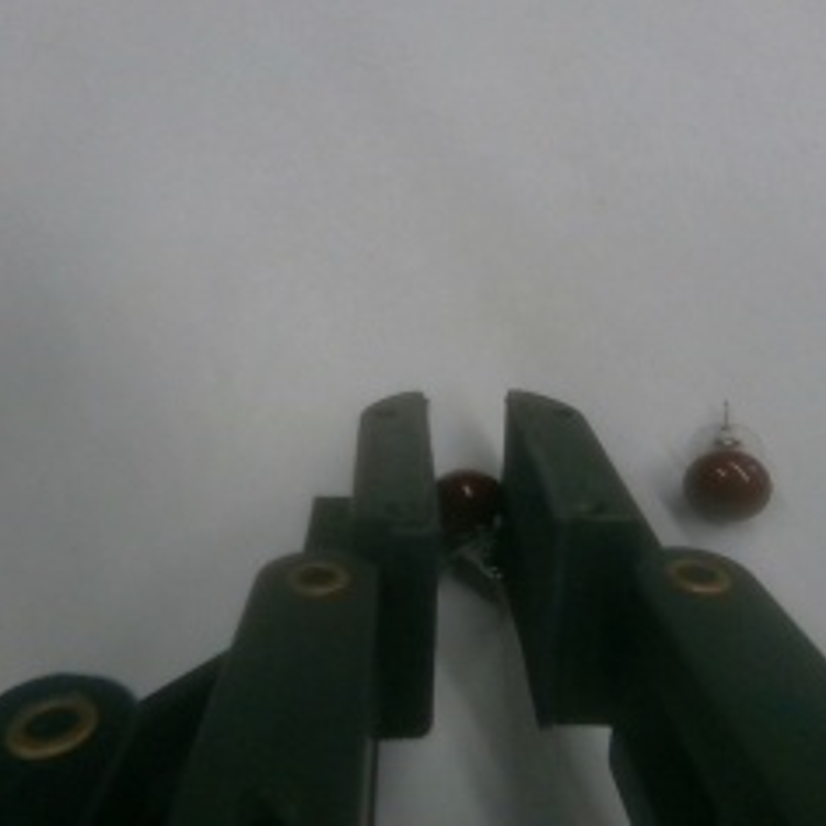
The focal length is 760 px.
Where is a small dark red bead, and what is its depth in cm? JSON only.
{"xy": [726, 484], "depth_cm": 10.8}
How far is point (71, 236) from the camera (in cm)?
14.4
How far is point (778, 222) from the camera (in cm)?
14.2
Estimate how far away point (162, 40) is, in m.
0.175
